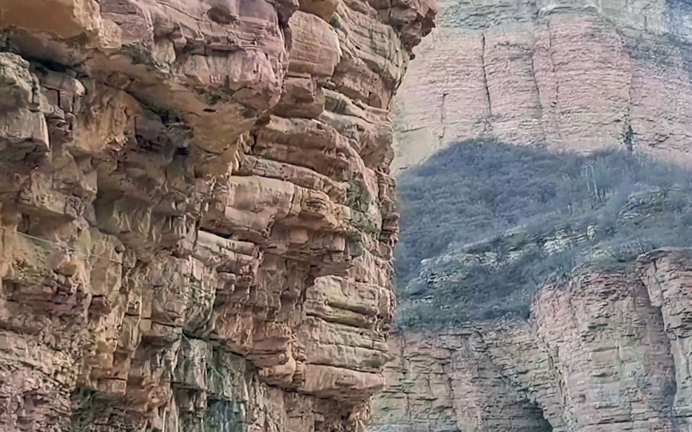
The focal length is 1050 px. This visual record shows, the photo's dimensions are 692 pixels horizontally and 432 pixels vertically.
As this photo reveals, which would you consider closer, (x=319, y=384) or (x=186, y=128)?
(x=186, y=128)

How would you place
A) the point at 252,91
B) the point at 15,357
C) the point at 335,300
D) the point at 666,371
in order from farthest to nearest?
the point at 666,371, the point at 335,300, the point at 252,91, the point at 15,357

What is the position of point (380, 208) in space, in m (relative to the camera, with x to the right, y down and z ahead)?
(0.84, -0.18, 25.79)

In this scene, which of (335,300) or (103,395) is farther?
(335,300)

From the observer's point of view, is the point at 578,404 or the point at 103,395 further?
the point at 578,404

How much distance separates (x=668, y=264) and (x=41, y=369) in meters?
37.8

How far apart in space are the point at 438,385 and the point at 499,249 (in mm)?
9266

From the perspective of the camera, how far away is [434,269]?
63048mm

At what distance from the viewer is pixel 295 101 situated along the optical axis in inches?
571

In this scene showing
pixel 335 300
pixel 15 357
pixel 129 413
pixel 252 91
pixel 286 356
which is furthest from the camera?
pixel 335 300

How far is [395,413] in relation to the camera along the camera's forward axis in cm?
5666

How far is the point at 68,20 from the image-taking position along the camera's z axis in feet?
29.2

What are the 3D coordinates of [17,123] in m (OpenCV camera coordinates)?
(-2.69, -0.76, 8.68)

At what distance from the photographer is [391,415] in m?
56.6

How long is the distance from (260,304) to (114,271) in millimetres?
6972

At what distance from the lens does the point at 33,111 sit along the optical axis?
880cm

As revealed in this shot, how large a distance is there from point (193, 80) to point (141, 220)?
7.02 ft

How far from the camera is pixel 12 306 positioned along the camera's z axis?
9247 millimetres

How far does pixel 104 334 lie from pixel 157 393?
102 inches

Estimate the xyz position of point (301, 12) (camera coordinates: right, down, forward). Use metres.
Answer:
(-0.63, -2.88, 14.99)

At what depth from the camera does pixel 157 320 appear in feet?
44.0

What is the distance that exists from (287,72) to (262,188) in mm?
3091

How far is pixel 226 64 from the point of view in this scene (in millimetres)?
10810
